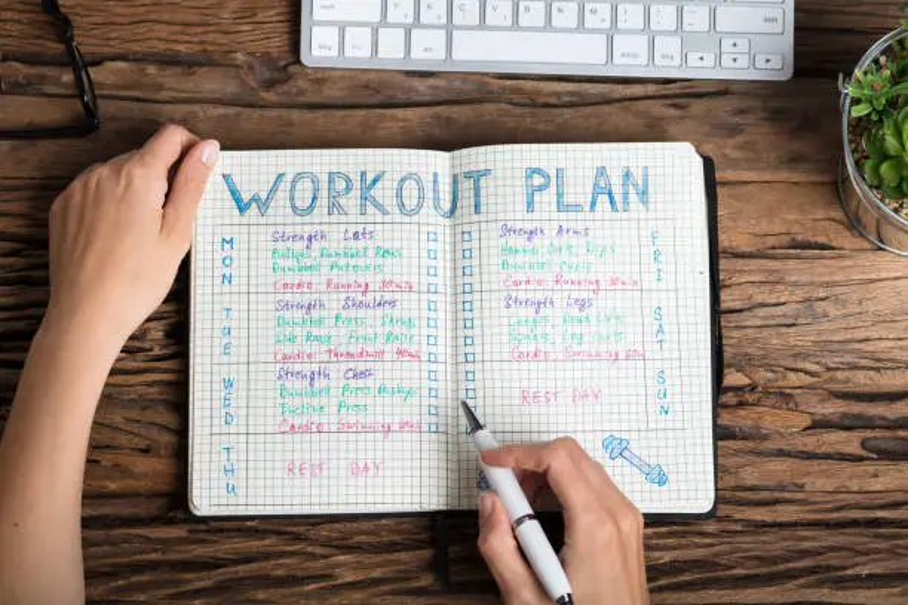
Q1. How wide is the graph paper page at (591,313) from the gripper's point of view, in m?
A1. 0.146

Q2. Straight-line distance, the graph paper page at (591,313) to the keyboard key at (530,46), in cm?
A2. 16.1

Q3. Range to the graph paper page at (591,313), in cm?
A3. 73.3

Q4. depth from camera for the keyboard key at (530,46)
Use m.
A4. 0.755

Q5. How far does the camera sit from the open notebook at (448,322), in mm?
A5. 735

